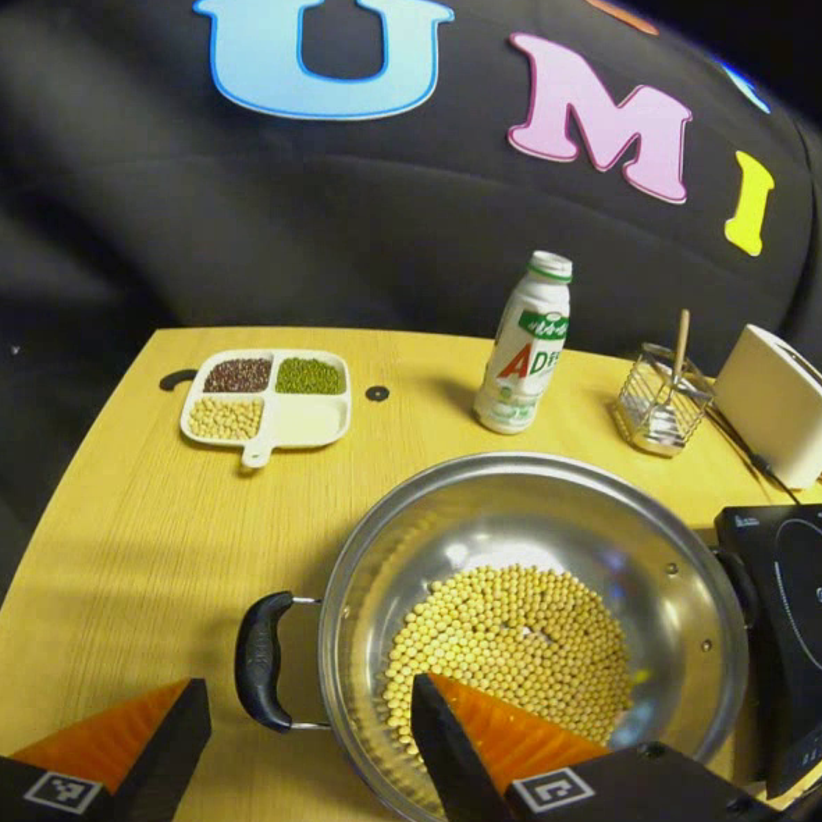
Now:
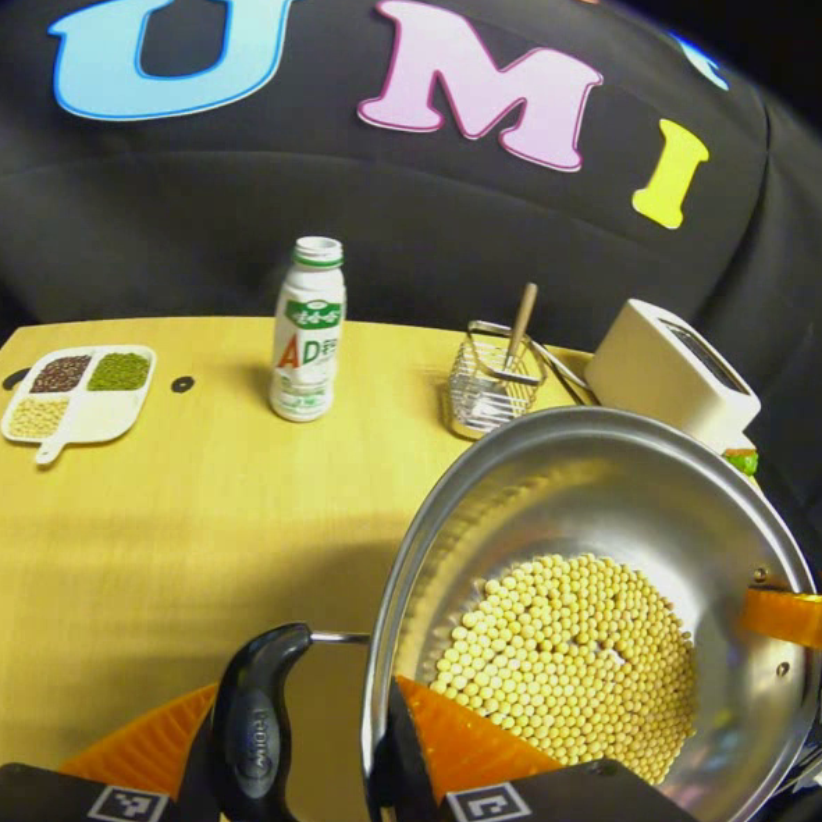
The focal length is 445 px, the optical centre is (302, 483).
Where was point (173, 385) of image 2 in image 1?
[367, 394]
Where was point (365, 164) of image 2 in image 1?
[513, 188]
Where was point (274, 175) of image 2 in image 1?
[435, 192]
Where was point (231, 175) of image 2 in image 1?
[395, 188]
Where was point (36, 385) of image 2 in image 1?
[211, 386]
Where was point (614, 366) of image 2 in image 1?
[736, 388]
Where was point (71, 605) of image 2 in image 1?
hidden
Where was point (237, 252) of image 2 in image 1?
[391, 267]
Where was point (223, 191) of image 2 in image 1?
[386, 203]
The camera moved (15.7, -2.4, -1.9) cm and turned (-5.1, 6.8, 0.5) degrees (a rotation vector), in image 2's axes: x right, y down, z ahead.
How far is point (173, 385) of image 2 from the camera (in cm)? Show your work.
In image 1: (367, 394)
Lens distortion: too large to triangulate
Depth by eye ≈ 46.7 cm
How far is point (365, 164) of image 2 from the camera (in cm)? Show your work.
In image 1: (513, 188)
Lens distortion: too large to triangulate
Depth by eye ≈ 45.1 cm
